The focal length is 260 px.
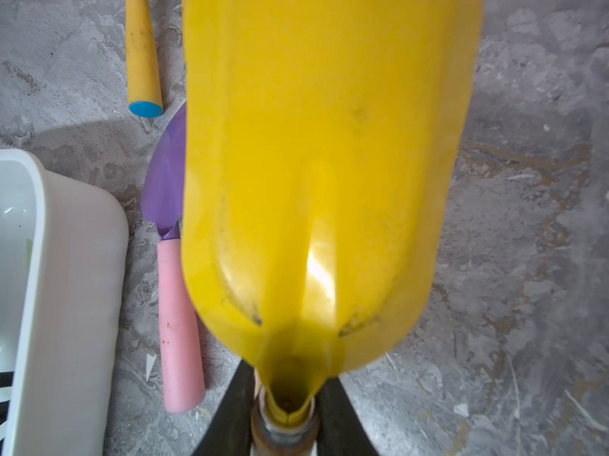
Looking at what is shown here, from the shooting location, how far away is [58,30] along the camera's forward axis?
28.4 centimetres

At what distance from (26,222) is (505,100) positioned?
1.425ft

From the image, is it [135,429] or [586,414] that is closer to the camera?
[586,414]

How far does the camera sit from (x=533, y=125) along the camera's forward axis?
0.13 m

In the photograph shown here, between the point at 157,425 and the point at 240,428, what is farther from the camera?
the point at 157,425

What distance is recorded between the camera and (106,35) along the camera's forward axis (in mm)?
251

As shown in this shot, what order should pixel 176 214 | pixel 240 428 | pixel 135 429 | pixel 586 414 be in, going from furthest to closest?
pixel 135 429
pixel 176 214
pixel 586 414
pixel 240 428

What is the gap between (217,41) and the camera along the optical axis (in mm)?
59

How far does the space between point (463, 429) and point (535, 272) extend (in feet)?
0.26

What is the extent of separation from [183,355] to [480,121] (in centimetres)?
21.3

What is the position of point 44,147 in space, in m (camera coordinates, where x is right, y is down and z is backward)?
(-0.297, -0.086, -0.269)

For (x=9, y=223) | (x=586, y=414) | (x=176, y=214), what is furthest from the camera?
(x=9, y=223)

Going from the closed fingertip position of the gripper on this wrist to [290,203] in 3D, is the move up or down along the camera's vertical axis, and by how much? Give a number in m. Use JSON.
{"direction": "up", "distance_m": 0.055}

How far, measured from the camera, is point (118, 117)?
0.23 meters

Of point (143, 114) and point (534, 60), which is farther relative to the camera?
point (143, 114)

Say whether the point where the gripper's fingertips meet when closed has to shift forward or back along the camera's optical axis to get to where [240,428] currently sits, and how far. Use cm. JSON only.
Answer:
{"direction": "back", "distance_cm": 3.1}

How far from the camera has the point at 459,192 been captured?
140 mm

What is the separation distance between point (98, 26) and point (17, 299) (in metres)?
0.29

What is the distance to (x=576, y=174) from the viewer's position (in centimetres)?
12.7

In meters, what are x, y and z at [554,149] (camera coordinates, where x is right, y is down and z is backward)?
(0.118, -0.035, -0.130)

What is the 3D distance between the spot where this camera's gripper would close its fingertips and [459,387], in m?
0.09

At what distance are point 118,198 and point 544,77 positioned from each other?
304 mm

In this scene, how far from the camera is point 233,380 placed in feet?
0.26

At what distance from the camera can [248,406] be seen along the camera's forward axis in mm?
72

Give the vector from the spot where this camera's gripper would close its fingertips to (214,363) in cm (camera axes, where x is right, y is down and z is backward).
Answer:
(-5.7, 3.9, -8.0)

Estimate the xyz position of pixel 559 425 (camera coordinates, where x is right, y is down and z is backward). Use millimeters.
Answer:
(110, 80, -120)

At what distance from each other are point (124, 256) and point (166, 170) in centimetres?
8.1
